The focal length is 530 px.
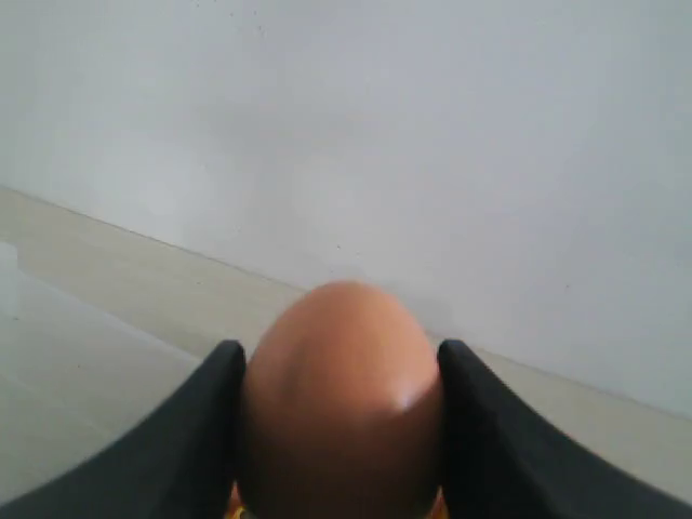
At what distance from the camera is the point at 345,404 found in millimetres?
91

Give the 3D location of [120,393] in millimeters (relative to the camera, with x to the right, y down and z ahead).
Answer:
(-173, 120, 417)

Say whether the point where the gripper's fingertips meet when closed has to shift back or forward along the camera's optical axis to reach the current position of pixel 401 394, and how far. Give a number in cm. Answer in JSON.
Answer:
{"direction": "back", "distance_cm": 2.6}

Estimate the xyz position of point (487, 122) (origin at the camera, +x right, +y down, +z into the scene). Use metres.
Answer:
(0.127, -0.102, 0.473)

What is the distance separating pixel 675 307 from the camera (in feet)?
1.59

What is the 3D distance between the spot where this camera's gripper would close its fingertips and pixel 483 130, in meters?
0.40

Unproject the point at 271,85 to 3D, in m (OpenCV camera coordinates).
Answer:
(-0.070, -0.150, 0.524)

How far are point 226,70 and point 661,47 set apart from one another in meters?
0.38

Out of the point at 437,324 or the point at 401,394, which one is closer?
the point at 401,394

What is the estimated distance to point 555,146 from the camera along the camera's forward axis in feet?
1.52

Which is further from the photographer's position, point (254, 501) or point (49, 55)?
point (49, 55)

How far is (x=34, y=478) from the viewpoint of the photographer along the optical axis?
13.42 inches

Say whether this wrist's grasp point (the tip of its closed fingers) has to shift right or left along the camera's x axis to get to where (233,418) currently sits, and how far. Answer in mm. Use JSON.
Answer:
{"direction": "left", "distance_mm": 21}

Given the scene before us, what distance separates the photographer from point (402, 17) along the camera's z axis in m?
0.46

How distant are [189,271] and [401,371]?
53.0cm

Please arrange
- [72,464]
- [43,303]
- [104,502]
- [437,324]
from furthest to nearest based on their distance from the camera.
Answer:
[437,324] → [43,303] → [72,464] → [104,502]

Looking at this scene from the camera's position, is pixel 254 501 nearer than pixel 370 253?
Yes

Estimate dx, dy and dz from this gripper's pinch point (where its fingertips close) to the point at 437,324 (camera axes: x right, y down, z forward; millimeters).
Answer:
(100, 61, 449)

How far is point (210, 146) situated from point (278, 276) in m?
0.16

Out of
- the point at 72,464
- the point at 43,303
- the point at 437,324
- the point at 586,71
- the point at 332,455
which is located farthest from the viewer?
the point at 437,324

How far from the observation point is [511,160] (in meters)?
0.48

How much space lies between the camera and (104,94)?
594 mm

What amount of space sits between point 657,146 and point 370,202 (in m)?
0.25

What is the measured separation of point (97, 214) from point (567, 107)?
0.54m

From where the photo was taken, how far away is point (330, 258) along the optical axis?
0.58m

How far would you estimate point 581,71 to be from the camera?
43.4 centimetres

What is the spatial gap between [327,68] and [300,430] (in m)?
0.45
